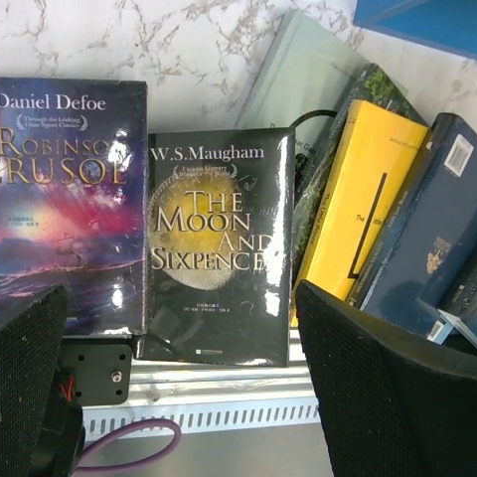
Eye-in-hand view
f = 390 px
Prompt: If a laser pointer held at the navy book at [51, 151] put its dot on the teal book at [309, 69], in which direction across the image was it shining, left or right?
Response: right

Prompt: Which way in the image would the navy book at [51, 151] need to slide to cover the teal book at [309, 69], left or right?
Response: right

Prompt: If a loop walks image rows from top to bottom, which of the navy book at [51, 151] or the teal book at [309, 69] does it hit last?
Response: the navy book

